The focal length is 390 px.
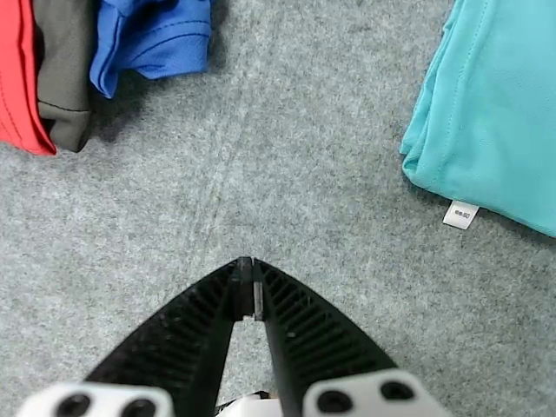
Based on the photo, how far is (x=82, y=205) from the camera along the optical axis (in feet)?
0.750

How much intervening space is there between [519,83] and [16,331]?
313mm

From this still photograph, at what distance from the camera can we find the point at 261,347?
0.229 metres

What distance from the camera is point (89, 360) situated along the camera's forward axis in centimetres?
23.9

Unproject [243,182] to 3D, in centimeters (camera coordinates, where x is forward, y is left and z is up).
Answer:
(22.3, 1.3, 1.2)

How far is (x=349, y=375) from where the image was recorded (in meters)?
0.082

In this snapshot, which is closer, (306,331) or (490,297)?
(306,331)

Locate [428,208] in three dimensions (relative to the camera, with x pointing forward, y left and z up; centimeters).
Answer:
(21.9, -8.9, -0.3)

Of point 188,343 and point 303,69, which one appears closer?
point 188,343

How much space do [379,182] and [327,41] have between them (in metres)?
0.081

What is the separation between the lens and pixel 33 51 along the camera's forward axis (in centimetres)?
17.4

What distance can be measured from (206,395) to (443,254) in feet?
0.572

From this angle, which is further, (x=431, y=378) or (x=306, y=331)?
(x=431, y=378)

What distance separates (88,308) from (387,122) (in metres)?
0.203

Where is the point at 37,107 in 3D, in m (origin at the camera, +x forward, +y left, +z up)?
(0.187, 0.108, 0.045)

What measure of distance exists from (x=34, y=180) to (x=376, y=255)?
0.657 ft

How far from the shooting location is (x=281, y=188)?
222 millimetres

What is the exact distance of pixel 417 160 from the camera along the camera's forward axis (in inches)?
8.15

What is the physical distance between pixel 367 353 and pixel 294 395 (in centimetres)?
2.0

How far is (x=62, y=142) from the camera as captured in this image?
0.661 ft

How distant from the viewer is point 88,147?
0.225m
